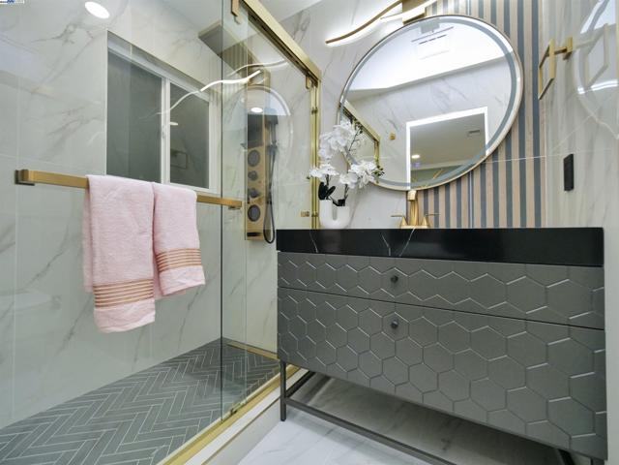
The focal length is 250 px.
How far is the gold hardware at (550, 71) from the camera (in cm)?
85.2
